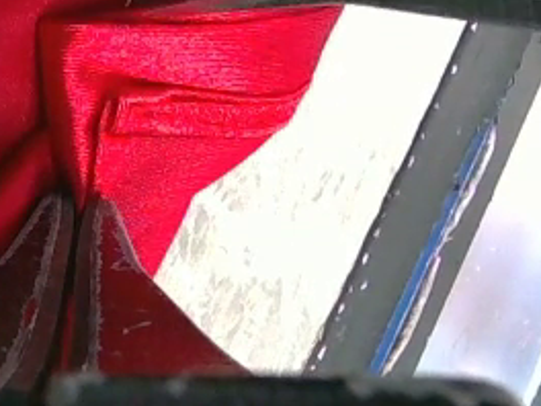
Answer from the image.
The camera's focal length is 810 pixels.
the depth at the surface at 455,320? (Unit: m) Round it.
0.45 metres, roughly.
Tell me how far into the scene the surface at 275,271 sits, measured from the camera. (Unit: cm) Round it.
It's roughly 26 centimetres from the lens.
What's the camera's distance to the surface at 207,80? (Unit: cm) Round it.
It's 15 centimetres away.
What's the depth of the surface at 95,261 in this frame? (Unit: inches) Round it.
Approximately 4 inches.
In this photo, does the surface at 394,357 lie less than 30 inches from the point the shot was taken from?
Yes
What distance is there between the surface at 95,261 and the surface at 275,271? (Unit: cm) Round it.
15 centimetres or so.
